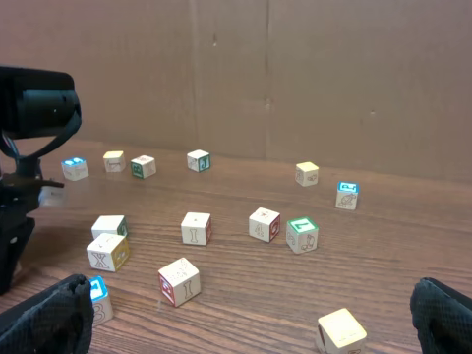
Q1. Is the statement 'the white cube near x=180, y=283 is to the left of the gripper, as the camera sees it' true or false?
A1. true

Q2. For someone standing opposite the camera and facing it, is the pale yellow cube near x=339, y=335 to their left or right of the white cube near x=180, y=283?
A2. left

